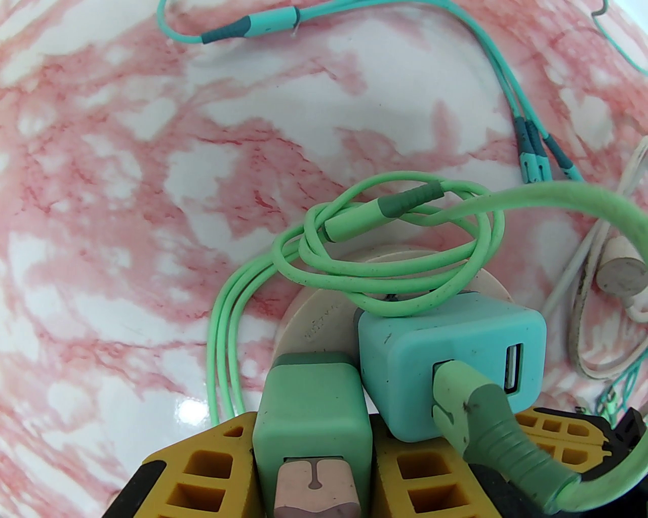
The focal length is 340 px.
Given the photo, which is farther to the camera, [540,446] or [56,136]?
[56,136]

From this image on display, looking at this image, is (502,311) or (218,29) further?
(218,29)

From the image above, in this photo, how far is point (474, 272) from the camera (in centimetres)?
7.8

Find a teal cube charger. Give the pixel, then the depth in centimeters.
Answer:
(446,344), 6.4 centimeters

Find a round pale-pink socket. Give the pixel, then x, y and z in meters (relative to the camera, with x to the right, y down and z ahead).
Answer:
(325, 318), at (0.003, 0.017, 0.101)

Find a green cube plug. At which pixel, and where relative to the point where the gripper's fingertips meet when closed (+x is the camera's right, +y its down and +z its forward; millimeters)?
[310, 389], offset (4, -15, -15)

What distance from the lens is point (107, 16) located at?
0.118 m

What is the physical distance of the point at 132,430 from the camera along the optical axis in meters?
0.140

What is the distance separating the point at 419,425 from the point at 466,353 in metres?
0.018

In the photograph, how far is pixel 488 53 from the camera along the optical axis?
124 millimetres

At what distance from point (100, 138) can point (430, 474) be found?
0.176m

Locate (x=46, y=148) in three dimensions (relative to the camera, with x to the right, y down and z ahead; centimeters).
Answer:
(-13.9, -5.8, 12.5)

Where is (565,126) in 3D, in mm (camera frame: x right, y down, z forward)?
(132, -71, 130)

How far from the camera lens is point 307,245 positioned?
0.108 m

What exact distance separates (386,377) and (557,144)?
0.138 meters

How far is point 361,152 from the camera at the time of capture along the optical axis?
13.0cm

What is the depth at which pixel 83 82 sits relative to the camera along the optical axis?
0.400ft

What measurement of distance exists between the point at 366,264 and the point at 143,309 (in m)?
0.101

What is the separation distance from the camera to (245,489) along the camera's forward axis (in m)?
0.055
